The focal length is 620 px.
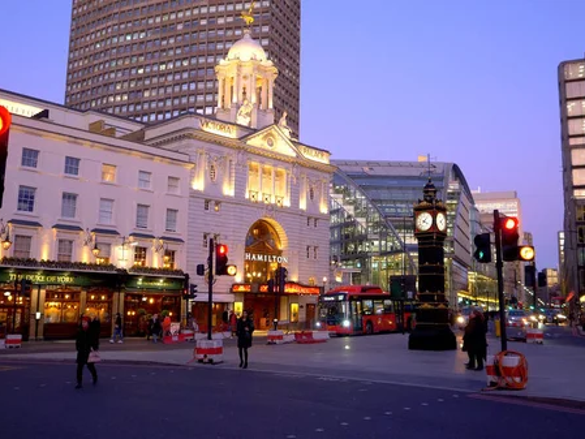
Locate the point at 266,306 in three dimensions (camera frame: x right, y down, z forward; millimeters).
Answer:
(-2299, 7677, 54127)

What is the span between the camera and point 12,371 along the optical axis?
17.8 m

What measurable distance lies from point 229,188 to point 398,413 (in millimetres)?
41566

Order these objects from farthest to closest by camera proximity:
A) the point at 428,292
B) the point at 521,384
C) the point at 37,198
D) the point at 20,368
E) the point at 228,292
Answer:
1. the point at 228,292
2. the point at 37,198
3. the point at 428,292
4. the point at 20,368
5. the point at 521,384

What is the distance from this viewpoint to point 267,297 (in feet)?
176

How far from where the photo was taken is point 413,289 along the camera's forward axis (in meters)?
38.6

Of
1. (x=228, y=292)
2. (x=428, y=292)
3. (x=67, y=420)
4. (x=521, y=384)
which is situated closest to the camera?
(x=67, y=420)

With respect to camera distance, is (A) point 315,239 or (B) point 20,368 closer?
(B) point 20,368

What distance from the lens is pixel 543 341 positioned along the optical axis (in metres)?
36.1

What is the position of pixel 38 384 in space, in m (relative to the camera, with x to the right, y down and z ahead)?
(-6.19, 4.03, 14.90)

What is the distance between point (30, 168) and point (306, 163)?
2670 cm

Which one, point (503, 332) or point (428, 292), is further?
point (428, 292)

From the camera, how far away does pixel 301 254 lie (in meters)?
56.8

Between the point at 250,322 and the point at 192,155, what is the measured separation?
30649 mm

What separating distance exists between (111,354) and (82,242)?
55.0 ft

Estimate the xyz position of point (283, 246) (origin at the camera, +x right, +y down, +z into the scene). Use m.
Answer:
(-0.83, 2.48, 55.84)

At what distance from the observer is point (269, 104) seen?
62126 mm

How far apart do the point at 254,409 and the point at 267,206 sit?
42.9 m

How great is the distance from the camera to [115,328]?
35808 millimetres

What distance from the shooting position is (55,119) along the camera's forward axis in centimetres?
5212

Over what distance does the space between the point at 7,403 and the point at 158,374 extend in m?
6.19

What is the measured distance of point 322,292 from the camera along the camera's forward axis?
57052 mm

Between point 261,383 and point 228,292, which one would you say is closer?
point 261,383
